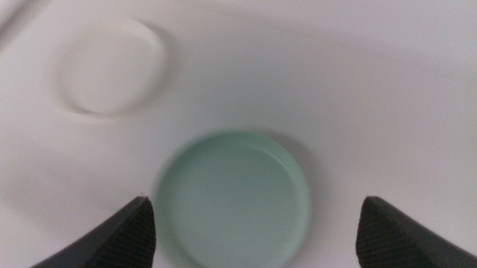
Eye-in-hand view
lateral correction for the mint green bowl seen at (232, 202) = Left: 1.2 cm
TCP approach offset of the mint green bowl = 23.9 cm
